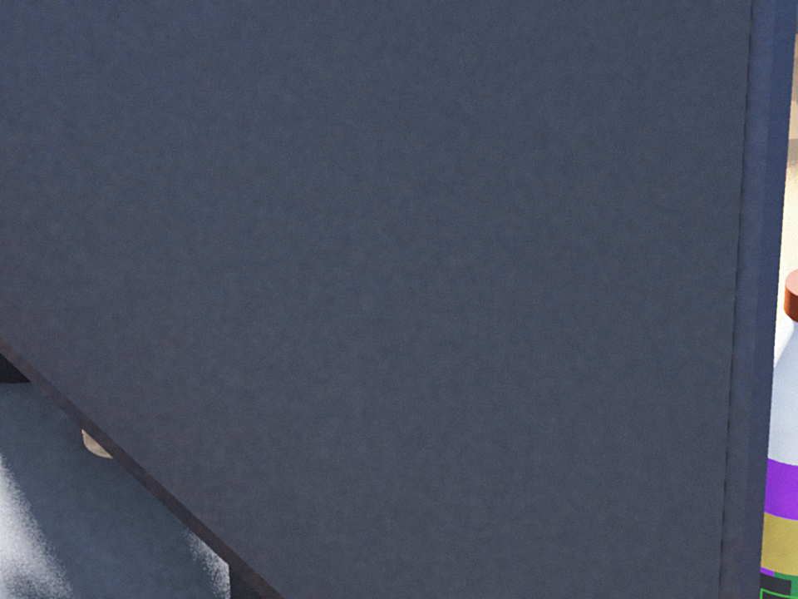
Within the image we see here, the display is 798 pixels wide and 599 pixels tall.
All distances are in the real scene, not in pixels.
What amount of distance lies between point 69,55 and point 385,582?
26.6 cm

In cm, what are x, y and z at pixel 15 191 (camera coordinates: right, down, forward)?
(-17.3, -4.9, 118.8)

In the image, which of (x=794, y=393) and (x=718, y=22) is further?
(x=794, y=393)

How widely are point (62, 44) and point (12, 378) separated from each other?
13.28 inches

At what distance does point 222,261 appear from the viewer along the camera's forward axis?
1.030 metres

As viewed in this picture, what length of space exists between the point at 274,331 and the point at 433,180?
0.508 feet

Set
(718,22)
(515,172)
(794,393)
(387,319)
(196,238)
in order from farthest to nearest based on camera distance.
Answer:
(794,393), (196,238), (387,319), (515,172), (718,22)

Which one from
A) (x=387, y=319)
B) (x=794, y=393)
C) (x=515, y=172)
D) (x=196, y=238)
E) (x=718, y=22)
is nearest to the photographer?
(x=718, y=22)

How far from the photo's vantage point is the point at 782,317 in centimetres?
144.1

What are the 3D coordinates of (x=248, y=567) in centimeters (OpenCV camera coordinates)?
(-6.3, 11.2, 109.7)

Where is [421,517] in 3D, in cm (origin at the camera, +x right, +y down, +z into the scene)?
(0.8, 7.9, 95.4)

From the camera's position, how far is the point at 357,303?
94.6cm

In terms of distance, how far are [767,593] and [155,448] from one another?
0.911 ft

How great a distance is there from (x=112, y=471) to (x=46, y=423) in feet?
0.196

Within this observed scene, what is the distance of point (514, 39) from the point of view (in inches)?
31.87

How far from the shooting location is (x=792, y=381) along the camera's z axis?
111.9cm

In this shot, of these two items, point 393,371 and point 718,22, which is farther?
point 393,371

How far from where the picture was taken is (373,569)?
0.999 meters

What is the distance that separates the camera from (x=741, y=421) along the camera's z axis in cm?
77.0

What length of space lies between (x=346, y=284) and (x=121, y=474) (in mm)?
398

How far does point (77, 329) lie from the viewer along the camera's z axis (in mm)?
1175

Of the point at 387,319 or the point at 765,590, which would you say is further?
the point at 765,590

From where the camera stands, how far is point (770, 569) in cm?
115.8
